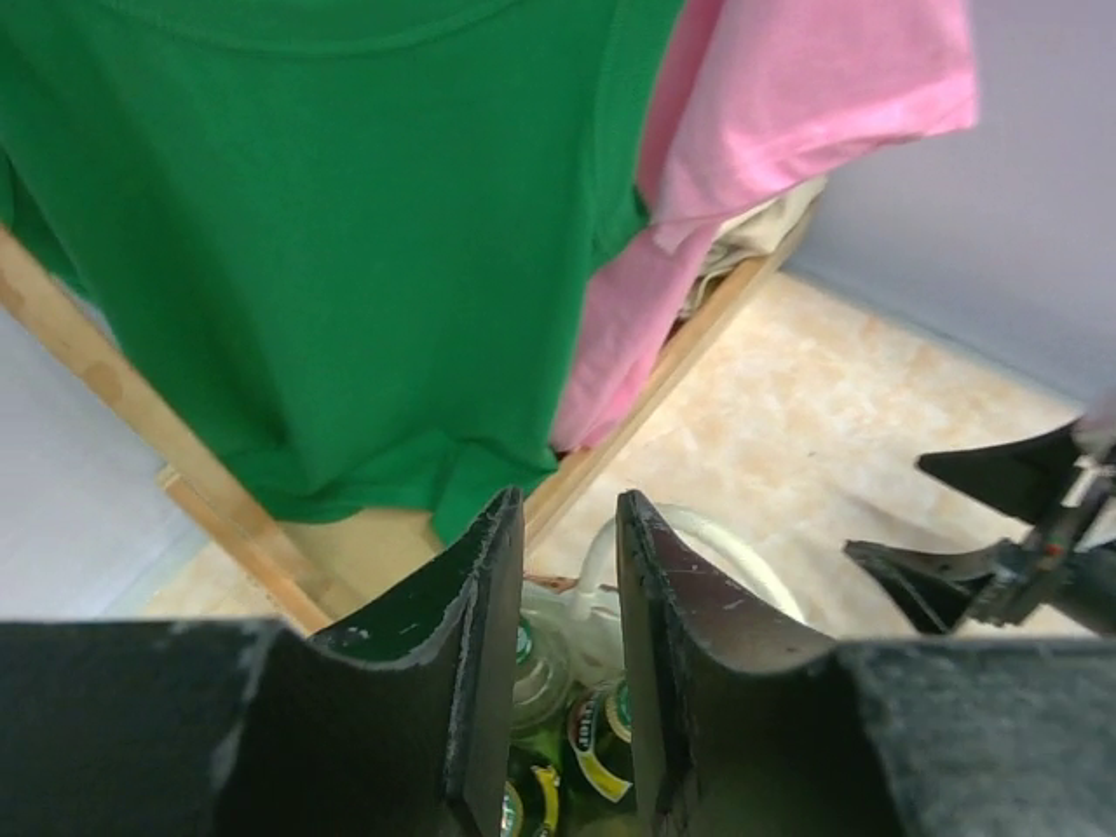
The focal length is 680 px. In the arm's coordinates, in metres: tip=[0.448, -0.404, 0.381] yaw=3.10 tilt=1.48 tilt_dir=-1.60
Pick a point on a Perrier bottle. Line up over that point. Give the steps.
Perrier bottle: at (598, 771)
Going straight down, the gripper lands at: (590, 716)
Error right in the image: about 0.003 m
Error up in the image: about -0.022 m
Image right, in the arm's axes = (cos(yaw), sin(yaw)) = (cos(3.10), sin(3.10)) = (-0.999, 0.042)
Image up, in the arm's axes = (-sin(yaw), cos(yaw)) = (-0.042, -0.999)
Move = error right * image right + error up * image up = 0.003 * (-0.999, 0.042) + (-0.022) * (-0.042, -0.999) = (-0.002, 0.022) m
New position = tip + move = (0.448, -0.404) + (-0.002, 0.022) = (0.446, -0.382) m
Distance to move = sqrt((-0.002)^2 + 0.022^2) = 0.022 m
Already lined up (within 0.02 m)? 0.022 >= 0.02, so no
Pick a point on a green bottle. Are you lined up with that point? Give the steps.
Green bottle: at (532, 771)
Going straight down, the gripper lands at: (590, 716)
Error right in the image: about -0.029 m
Error up in the image: about -0.023 m
Image right, in the arm's axes = (cos(yaw), sin(yaw)) = (cos(3.10), sin(3.10)) = (-0.999, 0.042)
Image up, in the arm's axes = (-sin(yaw), cos(yaw)) = (-0.042, -0.999)
Move = error right * image right + error up * image up = -0.029 * (-0.999, 0.042) + (-0.023) * (-0.042, -0.999) = (0.030, 0.022) m
New position = tip + move = (0.448, -0.404) + (0.030, 0.022) = (0.478, -0.382) m
Distance to move = sqrt(0.030^2 + 0.022^2) = 0.037 m
Lined up (within 0.02 m)? 0.037 >= 0.02, so no
